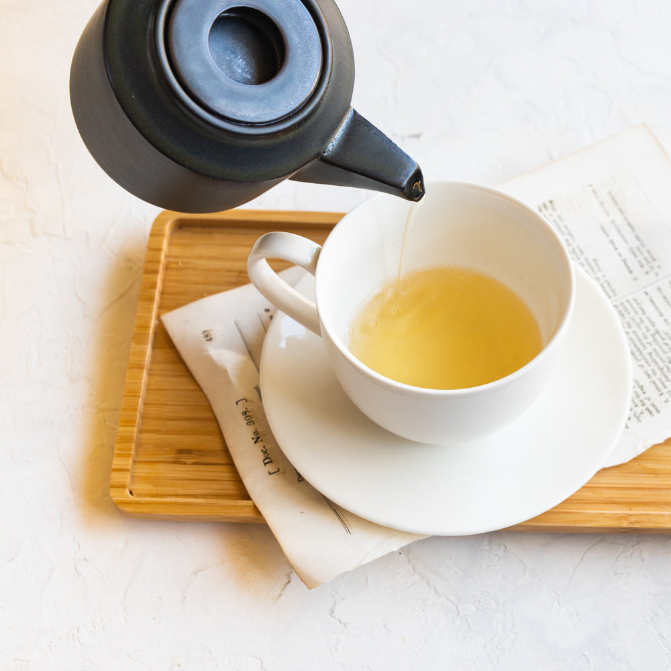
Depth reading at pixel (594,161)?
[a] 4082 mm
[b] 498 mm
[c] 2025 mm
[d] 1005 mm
[b]
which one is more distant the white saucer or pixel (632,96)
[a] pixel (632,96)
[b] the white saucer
[a]
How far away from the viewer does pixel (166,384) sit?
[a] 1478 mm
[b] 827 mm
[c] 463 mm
[c]
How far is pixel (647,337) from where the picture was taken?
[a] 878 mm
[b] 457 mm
[b]
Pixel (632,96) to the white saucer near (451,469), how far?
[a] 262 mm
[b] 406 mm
[a]
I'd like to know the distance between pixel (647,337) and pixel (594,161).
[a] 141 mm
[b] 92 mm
[b]
